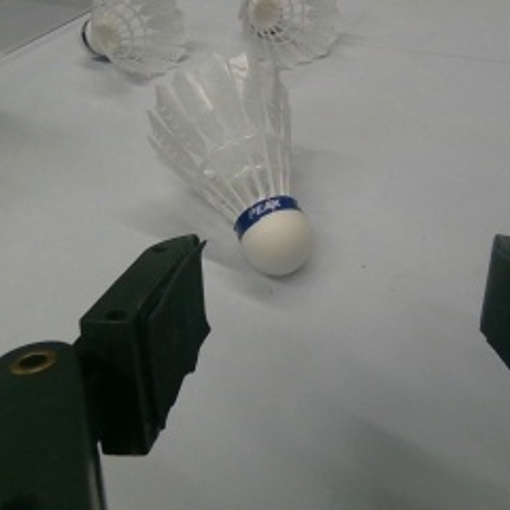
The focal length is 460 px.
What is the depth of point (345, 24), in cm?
32.7
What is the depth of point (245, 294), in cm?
16.9
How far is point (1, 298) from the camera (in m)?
0.182
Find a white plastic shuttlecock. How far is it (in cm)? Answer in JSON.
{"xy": [219, 115], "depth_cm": 17.0}
